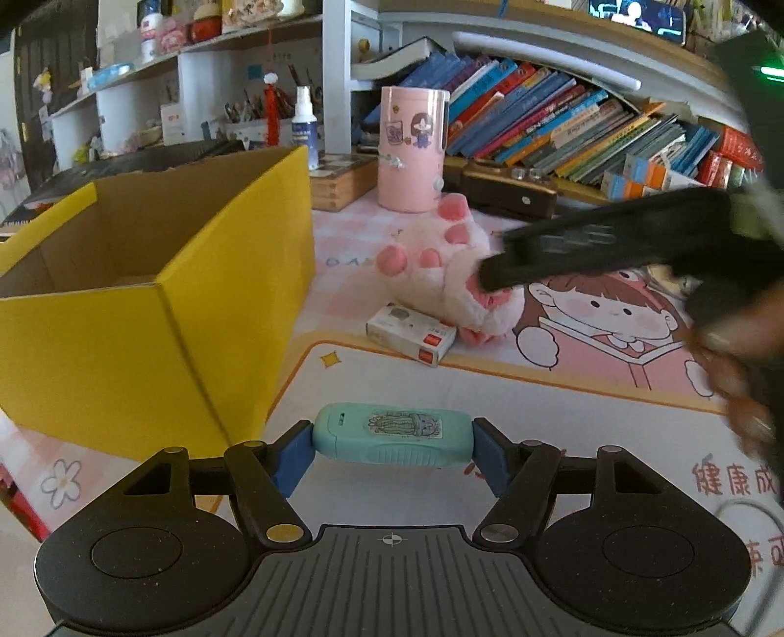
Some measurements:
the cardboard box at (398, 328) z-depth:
242mm
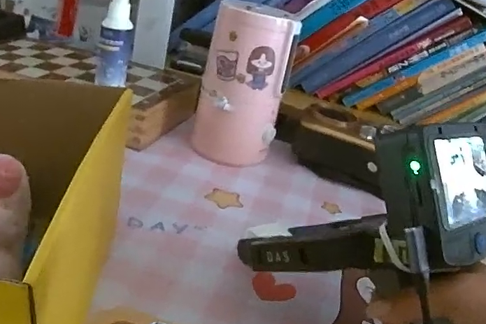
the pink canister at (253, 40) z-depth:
464mm
